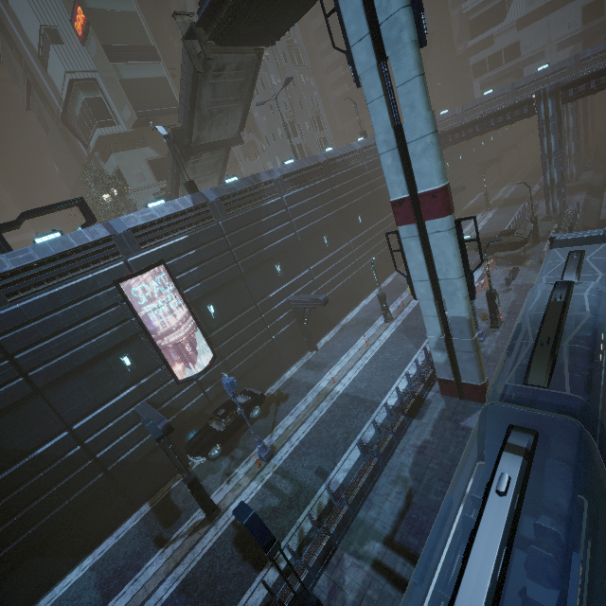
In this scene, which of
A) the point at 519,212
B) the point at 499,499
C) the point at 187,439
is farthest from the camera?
the point at 519,212

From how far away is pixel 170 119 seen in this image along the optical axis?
34.9m

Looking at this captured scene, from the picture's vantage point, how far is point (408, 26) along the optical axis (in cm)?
925

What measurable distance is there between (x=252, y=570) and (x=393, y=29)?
19.3 m

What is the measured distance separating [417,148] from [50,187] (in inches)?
3594

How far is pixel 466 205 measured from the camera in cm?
4875

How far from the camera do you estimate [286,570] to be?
11031 millimetres

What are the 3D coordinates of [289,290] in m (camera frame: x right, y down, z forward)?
(-1.06, -0.99, 23.38)

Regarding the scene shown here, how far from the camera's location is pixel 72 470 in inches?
563

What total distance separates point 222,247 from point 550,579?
62.7 ft

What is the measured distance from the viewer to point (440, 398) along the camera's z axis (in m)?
15.5

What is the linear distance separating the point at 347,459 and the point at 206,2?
2300 cm

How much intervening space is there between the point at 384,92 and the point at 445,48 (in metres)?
87.2

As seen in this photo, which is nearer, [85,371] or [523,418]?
[523,418]

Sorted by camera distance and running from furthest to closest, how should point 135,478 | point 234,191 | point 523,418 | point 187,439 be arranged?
point 234,191
point 187,439
point 135,478
point 523,418

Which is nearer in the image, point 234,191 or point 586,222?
point 234,191

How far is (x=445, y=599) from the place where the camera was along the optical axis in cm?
598

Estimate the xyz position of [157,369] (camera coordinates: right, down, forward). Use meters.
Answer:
(-8.15, 3.75, 17.00)

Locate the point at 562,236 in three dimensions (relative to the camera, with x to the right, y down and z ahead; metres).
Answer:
(13.73, -3.53, 16.00)

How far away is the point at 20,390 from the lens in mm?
13047

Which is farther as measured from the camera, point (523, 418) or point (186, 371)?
point (186, 371)

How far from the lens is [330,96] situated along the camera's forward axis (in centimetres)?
6200

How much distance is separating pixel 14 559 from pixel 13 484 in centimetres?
320
